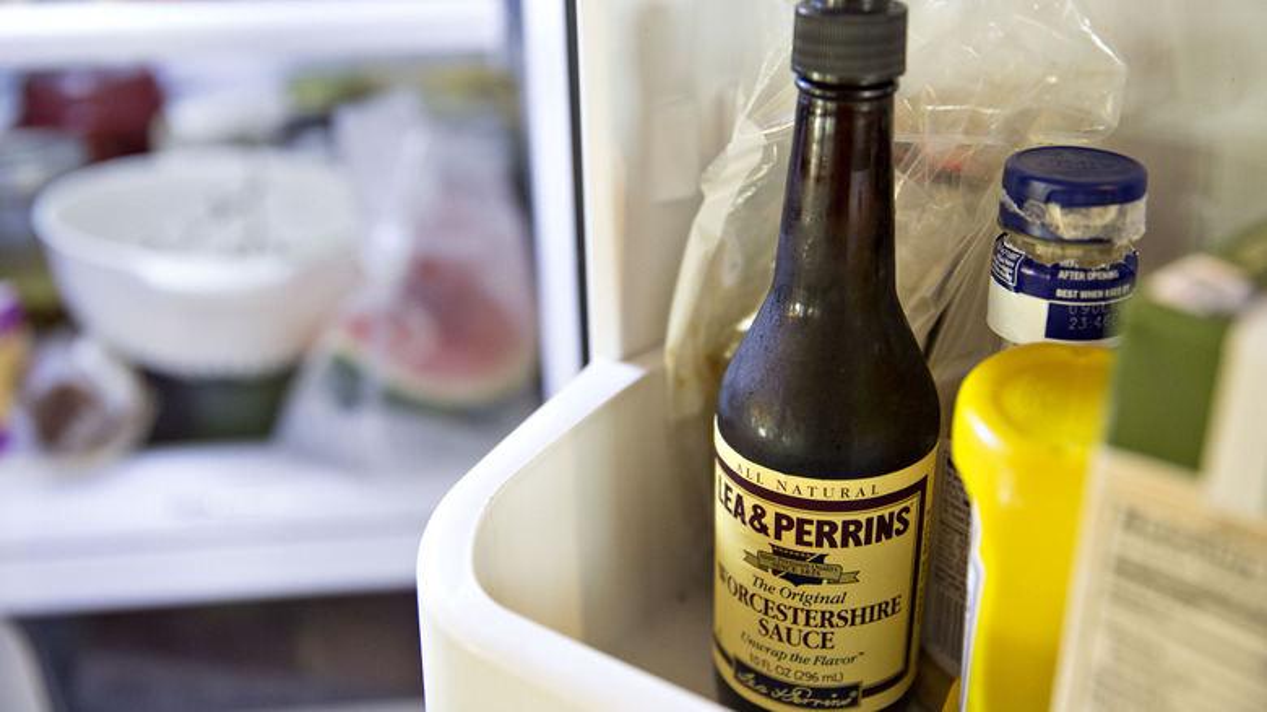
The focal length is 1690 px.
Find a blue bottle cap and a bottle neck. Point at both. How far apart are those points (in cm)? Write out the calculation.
Blue bottle cap: pixel (1066, 184), depth: about 51.1 cm
Bottle neck: pixel (840, 194), depth: about 53.6 cm
Difference across the image: about 6.5 cm
Depth difference = 53.6 - 51.1 = 2.5 cm
Straight-line distance = sqrt(difference across the image^2 + depth difference^2) = sqrt(6.5^2 + 2.5^2) = 7.0 cm
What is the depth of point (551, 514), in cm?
57.2
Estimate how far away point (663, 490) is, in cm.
61.8
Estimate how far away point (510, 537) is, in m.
0.559
